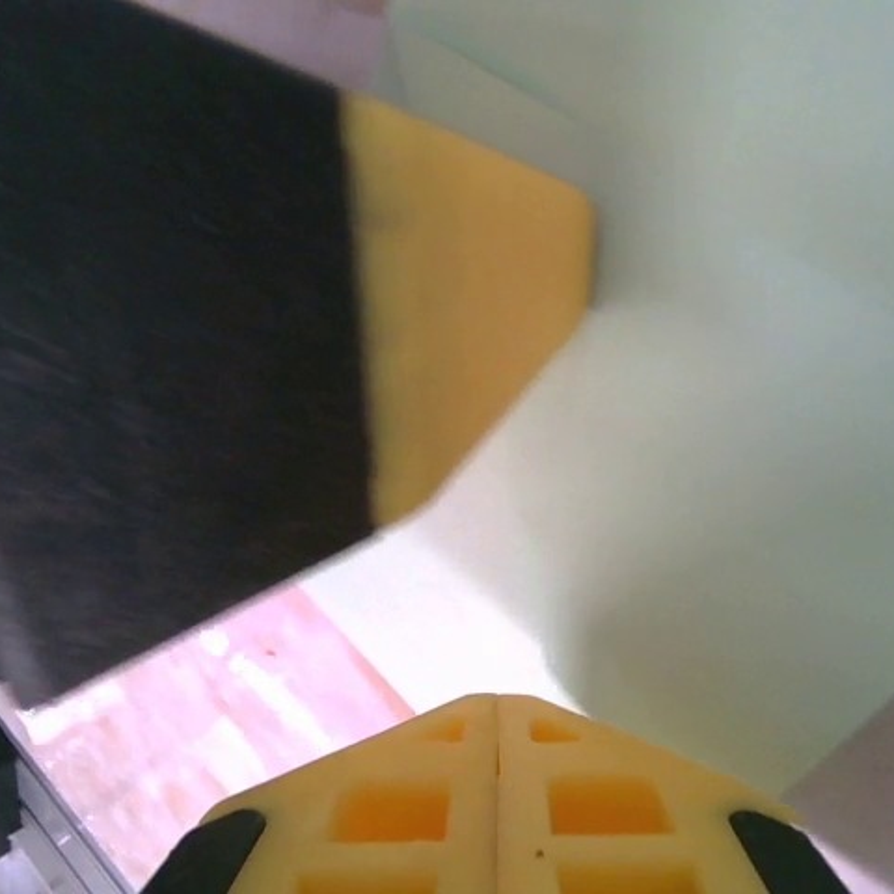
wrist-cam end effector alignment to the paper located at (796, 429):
1.2 in to the right, then 1.6 in up
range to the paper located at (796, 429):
3.1 in
